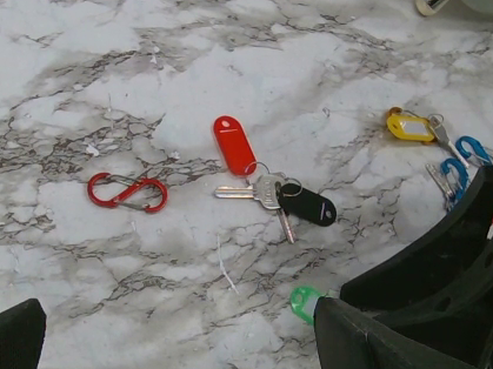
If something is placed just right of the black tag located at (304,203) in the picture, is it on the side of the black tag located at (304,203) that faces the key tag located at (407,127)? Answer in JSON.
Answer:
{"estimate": "yes"}
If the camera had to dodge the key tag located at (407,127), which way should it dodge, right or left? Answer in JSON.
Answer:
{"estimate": "left"}
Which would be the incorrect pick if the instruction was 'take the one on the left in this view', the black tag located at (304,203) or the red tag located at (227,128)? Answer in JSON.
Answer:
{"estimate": "the black tag"}
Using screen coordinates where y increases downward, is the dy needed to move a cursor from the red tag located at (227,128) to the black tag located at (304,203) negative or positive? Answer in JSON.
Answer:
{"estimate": "positive"}
